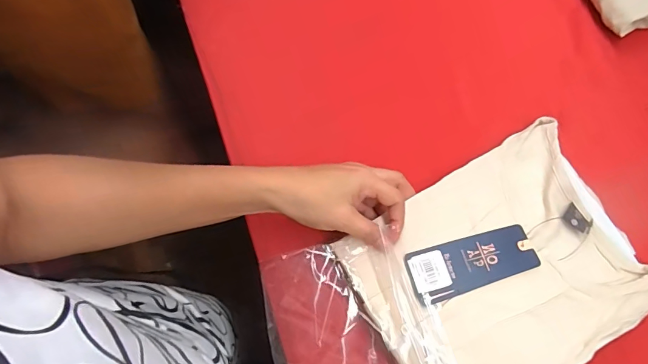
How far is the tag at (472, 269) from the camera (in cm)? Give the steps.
Endpoints: (411, 284), (532, 247)
Real size ≈ 11.8 cm
Size in the image = √((532 - 411)² + (284 - 247)²) = 127 px
Focal length ≈ 410 px
Distance from the camera = focal length · real size / size in the image = 410 · 11.8 / 127 = 38.1 cm
